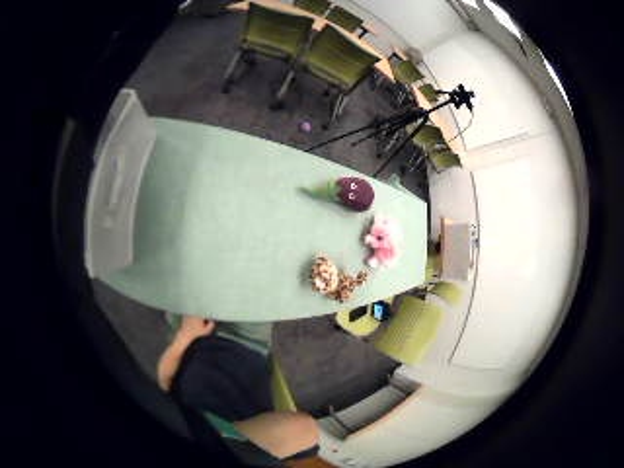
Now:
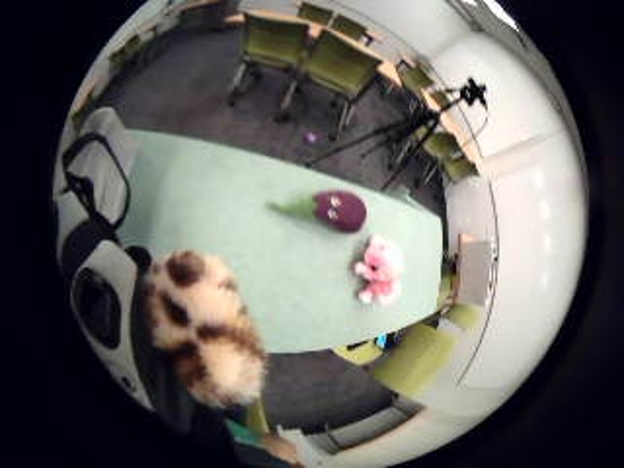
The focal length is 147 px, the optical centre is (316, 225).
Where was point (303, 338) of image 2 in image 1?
[327, 300]
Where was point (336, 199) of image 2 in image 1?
[354, 184]
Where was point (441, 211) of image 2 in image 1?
[425, 196]
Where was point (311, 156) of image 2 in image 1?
[306, 144]
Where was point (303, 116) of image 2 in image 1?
[297, 104]
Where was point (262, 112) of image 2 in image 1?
[257, 99]
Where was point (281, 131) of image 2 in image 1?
[277, 119]
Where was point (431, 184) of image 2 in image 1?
[417, 172]
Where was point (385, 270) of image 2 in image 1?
[388, 239]
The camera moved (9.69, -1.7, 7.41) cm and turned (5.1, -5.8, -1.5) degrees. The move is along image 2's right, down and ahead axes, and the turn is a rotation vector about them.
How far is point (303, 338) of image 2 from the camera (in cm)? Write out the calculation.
Same point in image 1: (327, 300)
Lens distortion: too large to triangulate
Depth by eye ≈ 29.9 cm
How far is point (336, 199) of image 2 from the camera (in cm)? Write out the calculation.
Same point in image 1: (354, 184)
Lens distortion: small
Corrected for the turn = (354, 184) rotated by (-5.1, 5.8, 1.5) degrees = (370, 198)
Shift in x = 370 - 336 = 34 px
Pixels from centre = 370 - 316 = 54 px
Depth = (focal length × move right - pixels from centre × move ahead) / shift = (147 × 9.69 - 54 × 7.41) / 34 = (1424.43 - 400.14) / 34 = 1024.29 / 34 = 30.1 cm
